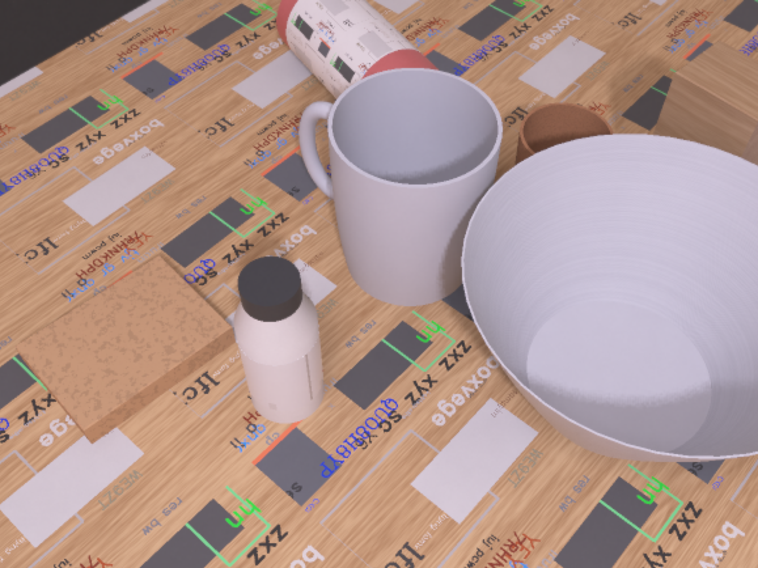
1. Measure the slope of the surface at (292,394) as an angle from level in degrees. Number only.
90
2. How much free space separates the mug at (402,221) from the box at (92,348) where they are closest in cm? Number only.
8.1
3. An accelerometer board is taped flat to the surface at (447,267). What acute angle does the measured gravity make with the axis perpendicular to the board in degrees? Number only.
85
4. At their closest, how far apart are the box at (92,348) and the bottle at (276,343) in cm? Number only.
2.5
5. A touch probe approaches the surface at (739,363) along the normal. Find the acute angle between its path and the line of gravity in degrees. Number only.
63
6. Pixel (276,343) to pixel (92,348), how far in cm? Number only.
13.3
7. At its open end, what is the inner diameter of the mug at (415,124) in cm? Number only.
8.9
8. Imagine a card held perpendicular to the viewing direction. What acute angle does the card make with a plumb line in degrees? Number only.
53
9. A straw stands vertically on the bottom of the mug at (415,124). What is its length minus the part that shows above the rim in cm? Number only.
10.4
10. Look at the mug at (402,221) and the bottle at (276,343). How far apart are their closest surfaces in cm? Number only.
5.5
